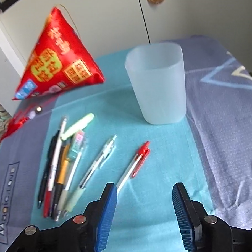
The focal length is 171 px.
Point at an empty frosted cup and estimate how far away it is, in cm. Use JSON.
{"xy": [157, 84], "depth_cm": 17.9}
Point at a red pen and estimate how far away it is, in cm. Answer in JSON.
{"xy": [134, 160], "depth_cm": 21.5}
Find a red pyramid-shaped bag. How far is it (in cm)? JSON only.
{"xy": [57, 59], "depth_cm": 27.0}
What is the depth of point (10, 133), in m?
0.32
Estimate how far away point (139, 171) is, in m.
0.21
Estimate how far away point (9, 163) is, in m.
0.27
